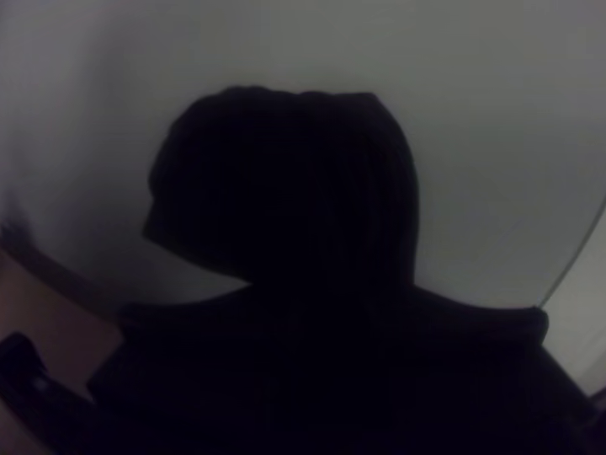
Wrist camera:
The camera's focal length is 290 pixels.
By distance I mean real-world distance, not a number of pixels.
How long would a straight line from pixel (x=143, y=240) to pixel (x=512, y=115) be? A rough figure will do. 65 cm
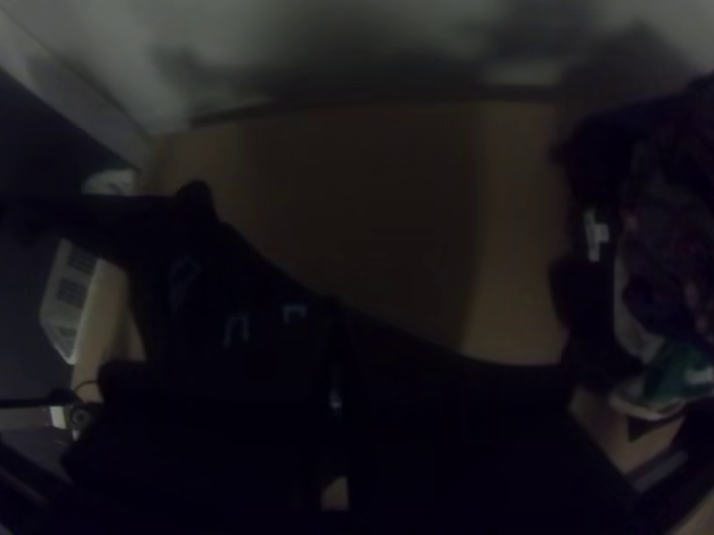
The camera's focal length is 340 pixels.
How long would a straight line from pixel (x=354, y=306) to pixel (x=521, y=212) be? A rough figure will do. 22 cm
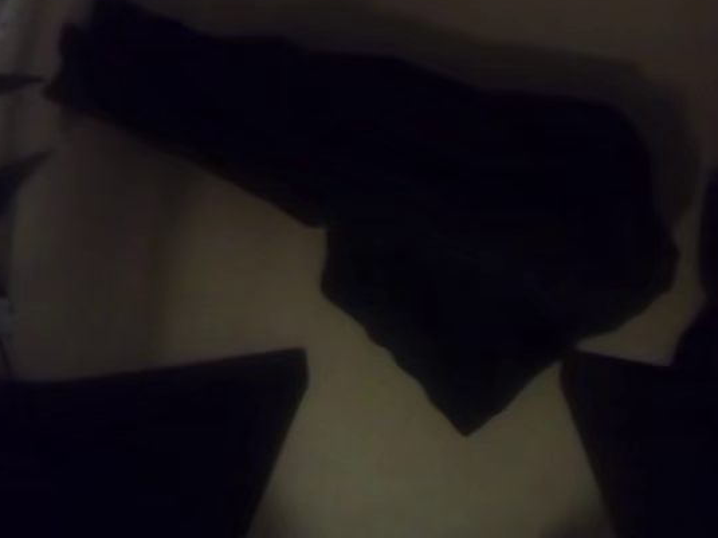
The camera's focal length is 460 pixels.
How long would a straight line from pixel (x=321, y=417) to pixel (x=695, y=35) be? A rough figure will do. 36 cm
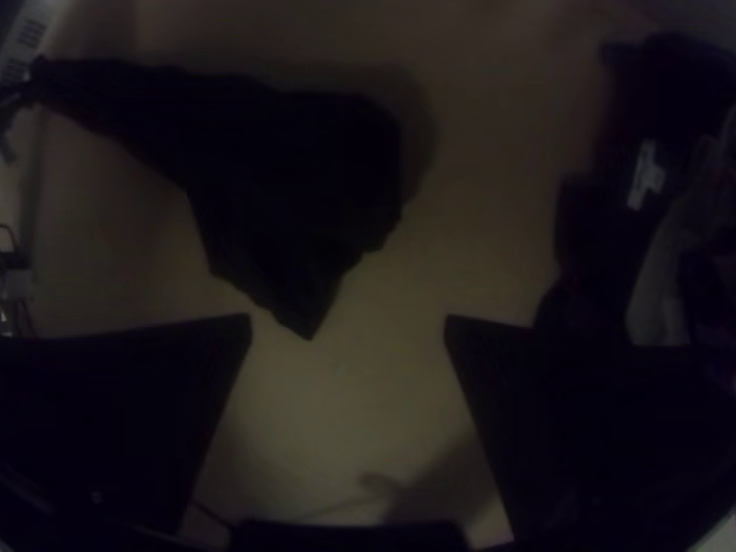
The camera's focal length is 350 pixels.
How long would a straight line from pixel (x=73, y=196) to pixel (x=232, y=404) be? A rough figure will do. 36 cm
